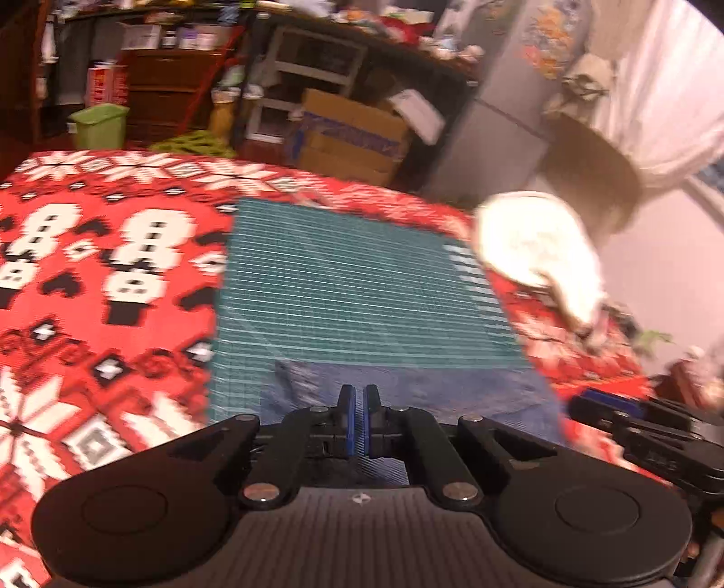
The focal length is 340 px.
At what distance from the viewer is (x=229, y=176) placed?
0.356 meters

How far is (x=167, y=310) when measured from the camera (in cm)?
21.6

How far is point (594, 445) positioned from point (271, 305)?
1.154ft

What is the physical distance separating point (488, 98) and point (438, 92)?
0.257m

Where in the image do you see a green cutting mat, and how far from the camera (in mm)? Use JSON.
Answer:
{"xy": [357, 280], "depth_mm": 310}

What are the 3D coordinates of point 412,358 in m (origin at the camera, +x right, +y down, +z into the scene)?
(0.041, 0.034, 0.271)

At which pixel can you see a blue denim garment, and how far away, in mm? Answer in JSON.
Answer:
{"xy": [416, 389], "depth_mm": 216}

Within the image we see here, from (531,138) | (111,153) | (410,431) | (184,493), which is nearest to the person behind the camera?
(184,493)

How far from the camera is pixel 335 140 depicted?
52.72 inches

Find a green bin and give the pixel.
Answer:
(100, 124)

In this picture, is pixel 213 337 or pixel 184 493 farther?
pixel 213 337

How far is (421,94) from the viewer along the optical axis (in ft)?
4.255

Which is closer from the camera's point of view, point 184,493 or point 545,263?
point 184,493

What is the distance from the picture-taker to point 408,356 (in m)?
0.271

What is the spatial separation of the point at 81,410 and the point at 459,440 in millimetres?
207

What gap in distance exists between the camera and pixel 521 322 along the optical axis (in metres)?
0.368

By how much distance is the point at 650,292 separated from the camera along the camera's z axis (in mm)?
957

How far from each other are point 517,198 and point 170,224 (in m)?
0.480

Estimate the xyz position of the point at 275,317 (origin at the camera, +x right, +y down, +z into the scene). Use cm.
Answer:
(-6.5, 0.0, 24.8)

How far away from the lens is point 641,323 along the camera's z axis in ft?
3.241
